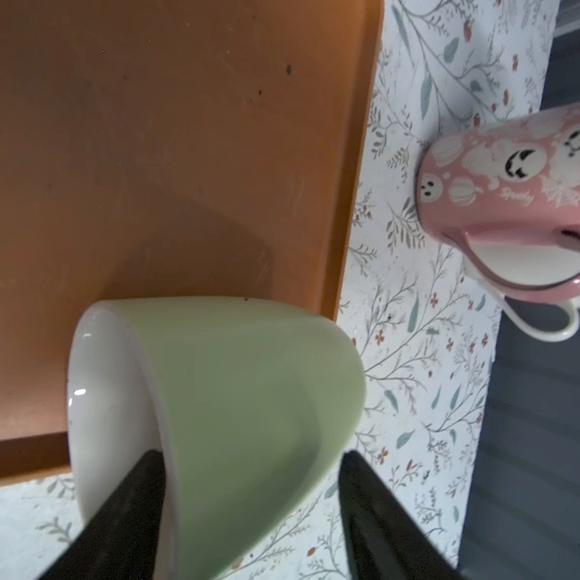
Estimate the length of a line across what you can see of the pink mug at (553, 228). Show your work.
Real size ≈ 16.6 cm
Edges: (527, 117), (576, 326)
Size in the image = √((576 - 527)² + (326 - 117)²) = 215 px
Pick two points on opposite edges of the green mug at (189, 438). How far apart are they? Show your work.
Real size ≈ 10.5 cm
Edges: (68, 438), (348, 438)
Size in the image = 348 - 68 = 280 px
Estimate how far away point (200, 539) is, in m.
0.069
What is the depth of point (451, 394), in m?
0.346
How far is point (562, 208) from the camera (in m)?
0.199
